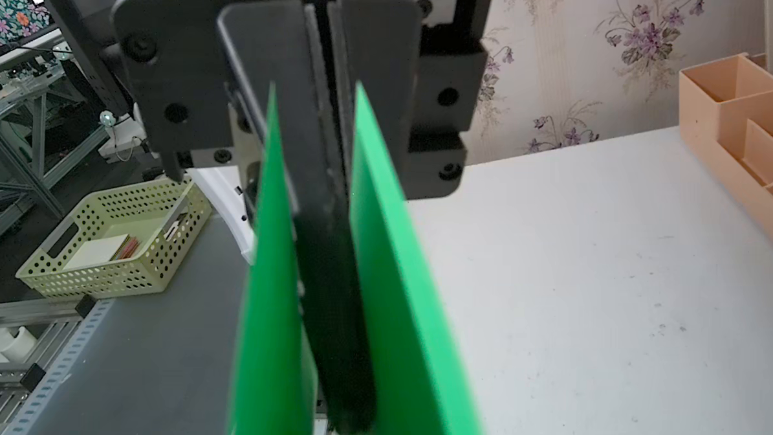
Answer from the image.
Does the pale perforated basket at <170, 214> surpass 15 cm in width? yes
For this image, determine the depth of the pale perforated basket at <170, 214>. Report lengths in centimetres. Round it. 75 cm
